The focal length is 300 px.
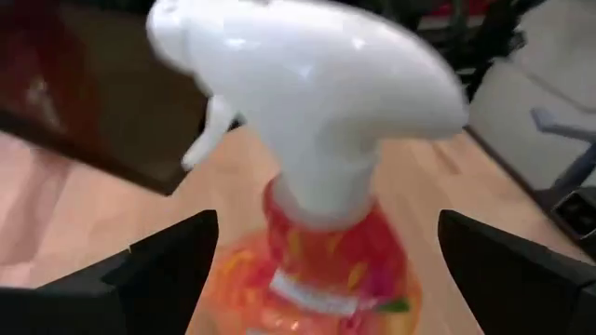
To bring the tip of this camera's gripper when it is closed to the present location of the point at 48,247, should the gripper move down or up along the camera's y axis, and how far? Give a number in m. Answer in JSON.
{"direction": "down", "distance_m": 0.066}

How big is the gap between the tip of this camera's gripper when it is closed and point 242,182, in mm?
314

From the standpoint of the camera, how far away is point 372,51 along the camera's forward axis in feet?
0.37

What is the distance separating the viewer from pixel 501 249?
7.7 centimetres

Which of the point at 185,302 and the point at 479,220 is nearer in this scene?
the point at 185,302

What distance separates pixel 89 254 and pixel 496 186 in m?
0.52

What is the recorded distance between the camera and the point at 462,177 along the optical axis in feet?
1.41

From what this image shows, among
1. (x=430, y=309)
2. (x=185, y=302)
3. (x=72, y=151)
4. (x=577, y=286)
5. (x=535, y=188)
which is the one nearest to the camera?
(x=577, y=286)

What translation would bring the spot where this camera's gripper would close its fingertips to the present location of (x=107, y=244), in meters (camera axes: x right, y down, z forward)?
(-0.226, 0.064, 0.224)

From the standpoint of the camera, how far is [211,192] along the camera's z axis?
15.61 inches

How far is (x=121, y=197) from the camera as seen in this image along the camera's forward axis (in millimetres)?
383

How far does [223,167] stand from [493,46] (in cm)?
65.1

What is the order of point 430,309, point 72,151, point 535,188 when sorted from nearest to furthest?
1. point 72,151
2. point 430,309
3. point 535,188

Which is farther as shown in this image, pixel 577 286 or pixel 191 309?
pixel 191 309

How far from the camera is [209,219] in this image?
0.10 metres

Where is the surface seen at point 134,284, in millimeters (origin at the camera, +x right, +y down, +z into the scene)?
(-35, 24, 62)

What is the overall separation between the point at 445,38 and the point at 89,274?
2.597 feet

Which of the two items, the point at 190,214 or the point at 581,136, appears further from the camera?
the point at 581,136

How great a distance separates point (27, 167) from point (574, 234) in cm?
70.8

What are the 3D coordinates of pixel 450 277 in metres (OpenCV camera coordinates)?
(0.161, 0.116, 0.322)

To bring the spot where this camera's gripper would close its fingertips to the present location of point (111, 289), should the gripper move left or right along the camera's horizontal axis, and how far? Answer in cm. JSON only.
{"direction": "left", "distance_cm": 4.6}

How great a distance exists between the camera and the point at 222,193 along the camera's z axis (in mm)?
396

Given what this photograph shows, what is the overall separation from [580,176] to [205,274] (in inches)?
38.07

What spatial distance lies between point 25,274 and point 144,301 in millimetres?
353

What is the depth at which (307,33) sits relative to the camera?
0.11m

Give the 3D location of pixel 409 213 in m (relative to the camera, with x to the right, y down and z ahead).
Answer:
(0.138, 0.055, 0.382)

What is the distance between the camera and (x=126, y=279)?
0.06m
